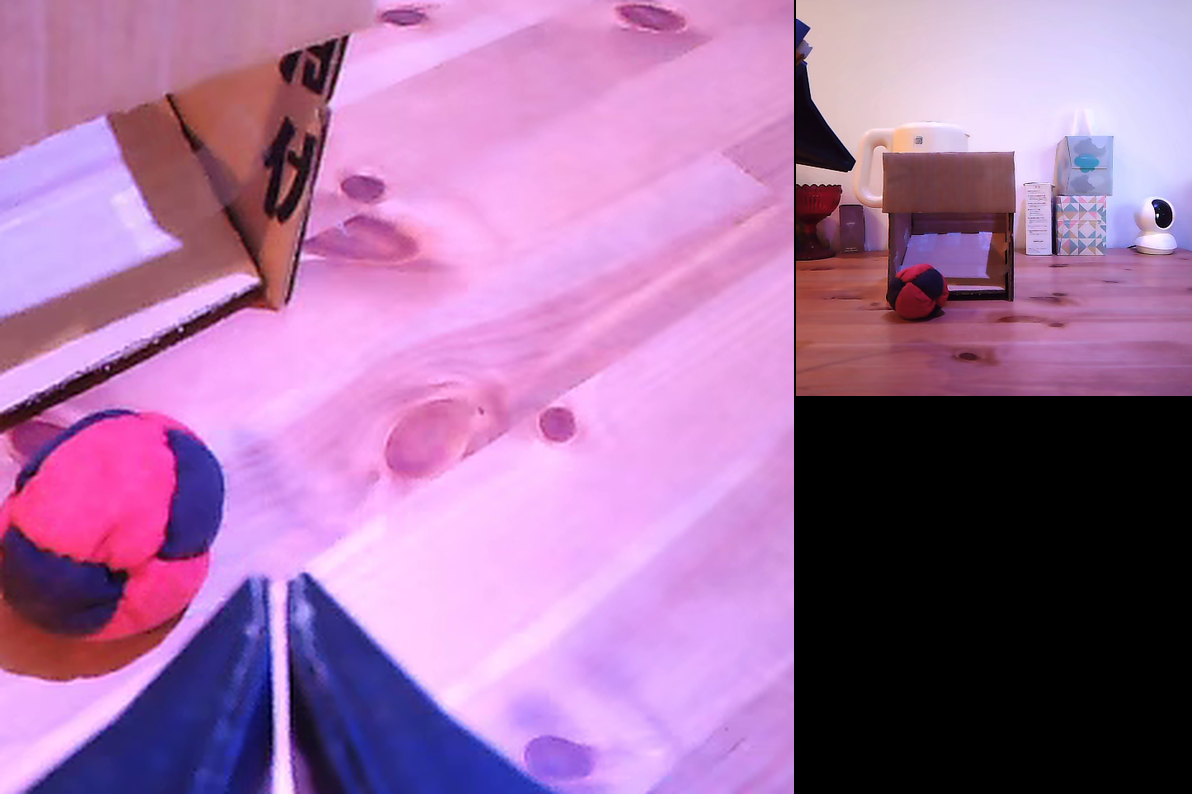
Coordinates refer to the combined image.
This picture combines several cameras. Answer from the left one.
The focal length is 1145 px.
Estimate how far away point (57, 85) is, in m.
0.236
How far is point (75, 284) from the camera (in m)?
0.334
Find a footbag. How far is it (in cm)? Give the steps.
Pixel: (110, 520)
Edge pixels: (76, 636), (138, 413)
Size in pixels = √((138 − 76)² + (636 − 413)²) = 231 px
True size ≈ 5.4 cm
Depth = focal length × true size / size in pixels = 1145 × 5.4 / 231 = 26.8 cm
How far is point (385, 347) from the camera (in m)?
0.352
